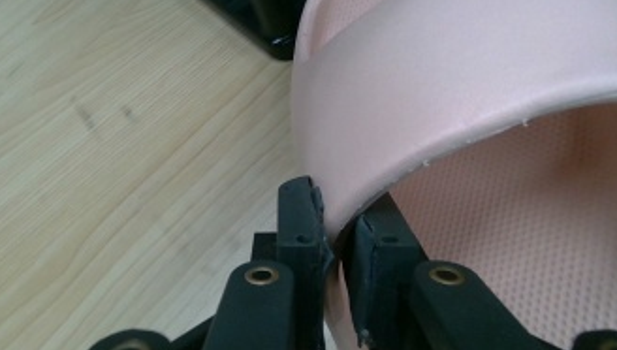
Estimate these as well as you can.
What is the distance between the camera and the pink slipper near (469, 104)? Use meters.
~0.077 m
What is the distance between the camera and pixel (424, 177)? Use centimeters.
~15.7 cm
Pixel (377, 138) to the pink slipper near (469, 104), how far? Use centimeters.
~1.9 cm
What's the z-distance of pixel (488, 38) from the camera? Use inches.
~3.2 in
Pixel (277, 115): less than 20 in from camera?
yes
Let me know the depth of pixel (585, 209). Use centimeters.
~12.3 cm
